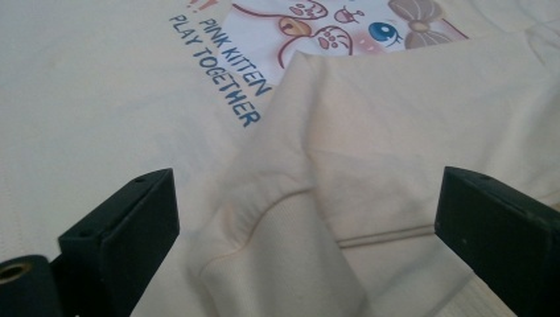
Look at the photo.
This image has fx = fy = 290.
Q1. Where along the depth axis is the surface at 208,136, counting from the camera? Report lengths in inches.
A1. around 6.1 in

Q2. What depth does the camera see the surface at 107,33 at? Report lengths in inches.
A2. around 7.4 in

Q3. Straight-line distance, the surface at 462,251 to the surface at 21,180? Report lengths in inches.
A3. around 7.2 in

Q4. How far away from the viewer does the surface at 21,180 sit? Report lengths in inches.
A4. around 5.3 in

